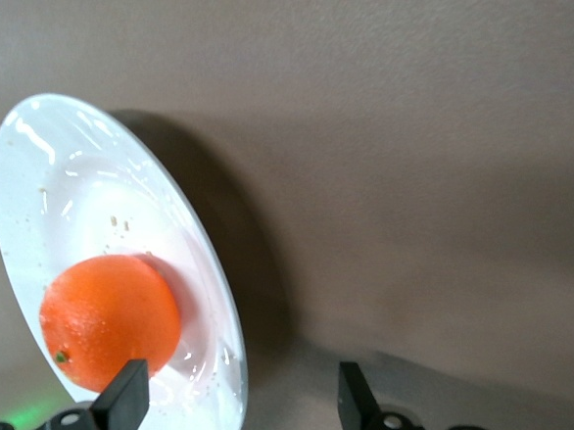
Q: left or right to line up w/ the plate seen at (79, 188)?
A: left
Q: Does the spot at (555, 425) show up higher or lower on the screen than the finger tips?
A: lower
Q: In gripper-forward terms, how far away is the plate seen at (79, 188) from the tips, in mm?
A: 68 millimeters
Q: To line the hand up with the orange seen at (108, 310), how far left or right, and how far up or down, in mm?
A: 64 millimeters left, 24 millimeters up
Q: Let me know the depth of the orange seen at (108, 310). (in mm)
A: 174 millimeters
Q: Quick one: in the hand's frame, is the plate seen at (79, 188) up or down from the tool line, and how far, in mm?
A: 81 millimeters up
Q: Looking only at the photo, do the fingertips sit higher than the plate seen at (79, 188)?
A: no
